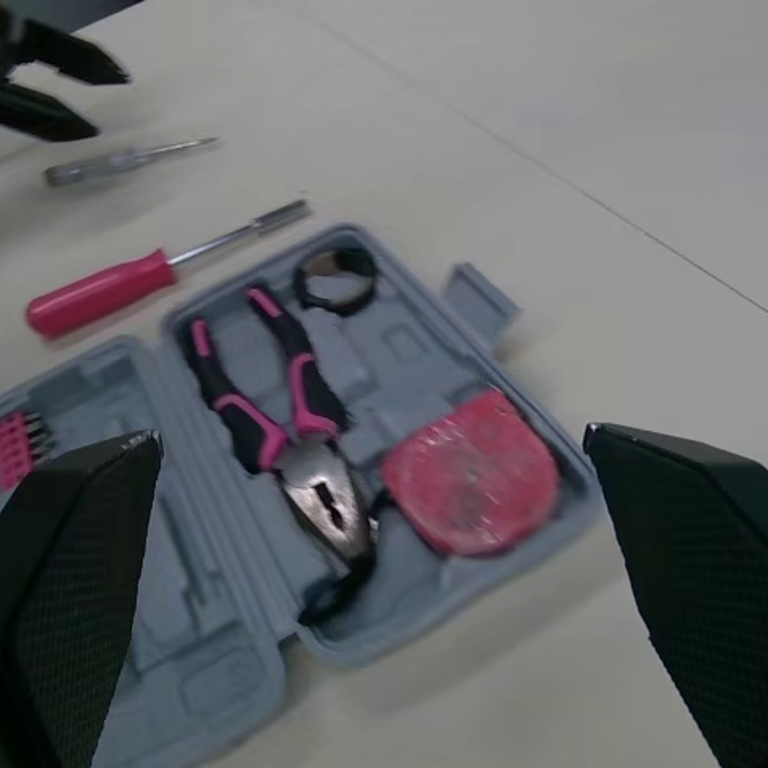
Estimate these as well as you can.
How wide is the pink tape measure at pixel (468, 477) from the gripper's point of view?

5.8 cm

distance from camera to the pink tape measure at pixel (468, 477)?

23.0 cm

